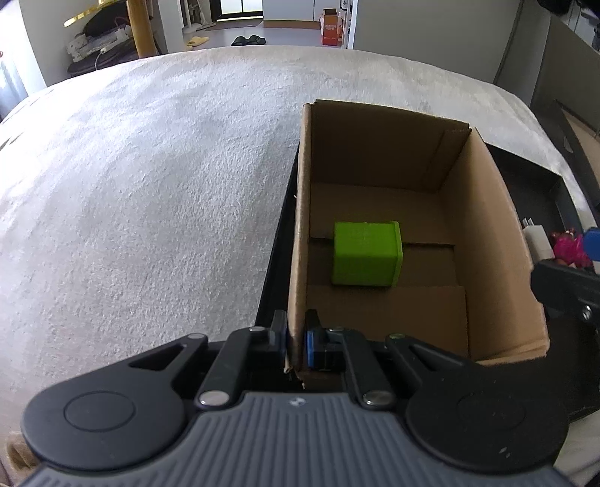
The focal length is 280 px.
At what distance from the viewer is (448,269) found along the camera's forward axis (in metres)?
0.207

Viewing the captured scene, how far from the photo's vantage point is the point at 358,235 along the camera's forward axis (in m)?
0.178

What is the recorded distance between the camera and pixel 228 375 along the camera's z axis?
68mm

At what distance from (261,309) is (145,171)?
22.7cm

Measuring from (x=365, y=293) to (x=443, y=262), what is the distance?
7.8cm

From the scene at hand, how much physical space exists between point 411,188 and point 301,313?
183mm

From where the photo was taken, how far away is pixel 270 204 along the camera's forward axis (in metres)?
0.256

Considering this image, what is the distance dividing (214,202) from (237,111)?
0.182 meters

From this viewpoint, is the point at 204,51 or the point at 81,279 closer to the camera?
the point at 81,279

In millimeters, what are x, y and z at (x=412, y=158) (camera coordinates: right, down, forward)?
(100, -79, 215)

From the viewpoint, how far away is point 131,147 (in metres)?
0.317

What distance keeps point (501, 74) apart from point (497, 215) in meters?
1.659

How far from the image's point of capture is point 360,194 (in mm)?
243

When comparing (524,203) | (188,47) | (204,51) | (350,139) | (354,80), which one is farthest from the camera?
(188,47)

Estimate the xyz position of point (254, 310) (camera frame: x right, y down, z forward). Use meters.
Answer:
(-0.031, 0.045, 0.205)

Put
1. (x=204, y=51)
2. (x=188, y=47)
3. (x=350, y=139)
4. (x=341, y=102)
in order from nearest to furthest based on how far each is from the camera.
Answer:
(x=341, y=102)
(x=350, y=139)
(x=204, y=51)
(x=188, y=47)

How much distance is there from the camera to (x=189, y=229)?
0.794 ft

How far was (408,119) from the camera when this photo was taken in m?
0.185

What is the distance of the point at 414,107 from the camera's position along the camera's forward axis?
1.269 feet

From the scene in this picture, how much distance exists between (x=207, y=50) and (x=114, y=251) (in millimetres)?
578

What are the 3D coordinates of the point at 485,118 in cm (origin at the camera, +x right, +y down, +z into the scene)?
(35.3, -24.4, 38.5)

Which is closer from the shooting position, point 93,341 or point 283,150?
point 93,341
